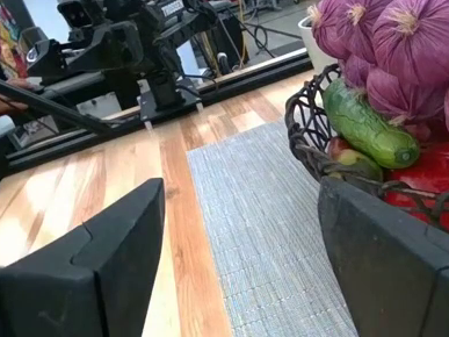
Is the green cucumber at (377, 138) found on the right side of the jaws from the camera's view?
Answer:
Yes
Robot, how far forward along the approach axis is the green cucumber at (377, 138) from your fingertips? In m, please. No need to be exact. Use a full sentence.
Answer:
In the pointing direction, the distance still to close between the jaws and the green cucumber at (377, 138) is 0.14 metres.
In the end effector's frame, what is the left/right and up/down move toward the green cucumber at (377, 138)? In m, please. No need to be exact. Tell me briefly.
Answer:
You'd move 0.11 metres right and 0.04 metres down.
